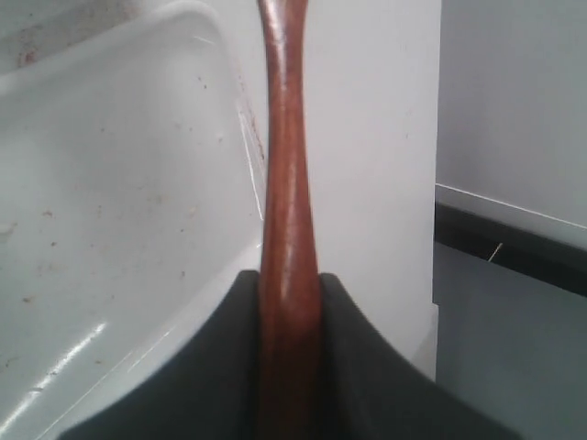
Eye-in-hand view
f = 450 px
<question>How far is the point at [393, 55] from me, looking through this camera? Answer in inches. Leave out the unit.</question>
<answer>17.6</answer>
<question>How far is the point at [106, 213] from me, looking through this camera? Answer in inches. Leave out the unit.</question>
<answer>9.9</answer>
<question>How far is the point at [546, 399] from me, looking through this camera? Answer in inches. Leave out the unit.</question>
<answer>38.4</answer>
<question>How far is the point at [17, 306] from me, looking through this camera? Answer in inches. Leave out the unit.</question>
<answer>8.9</answer>
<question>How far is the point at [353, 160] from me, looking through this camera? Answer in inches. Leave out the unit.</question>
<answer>17.2</answer>
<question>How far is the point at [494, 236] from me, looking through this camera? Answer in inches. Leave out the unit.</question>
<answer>40.8</answer>
